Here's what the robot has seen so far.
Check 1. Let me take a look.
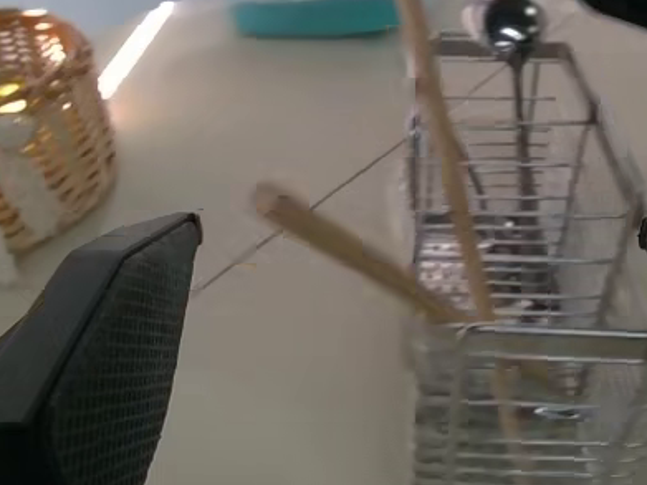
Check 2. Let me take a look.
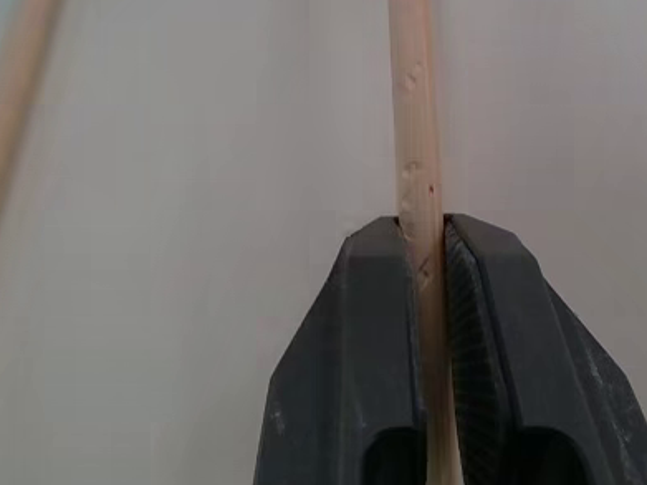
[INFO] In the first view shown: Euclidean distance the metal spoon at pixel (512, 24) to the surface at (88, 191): 11 in.
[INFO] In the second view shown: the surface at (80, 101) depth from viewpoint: 6 in.
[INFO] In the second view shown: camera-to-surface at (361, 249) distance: 3 in.
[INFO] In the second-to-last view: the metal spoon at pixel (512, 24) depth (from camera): 13 in.
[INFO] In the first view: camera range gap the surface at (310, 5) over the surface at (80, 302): 21 in.
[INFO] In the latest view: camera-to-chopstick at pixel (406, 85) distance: 5 in.
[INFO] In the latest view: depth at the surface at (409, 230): 4 in.
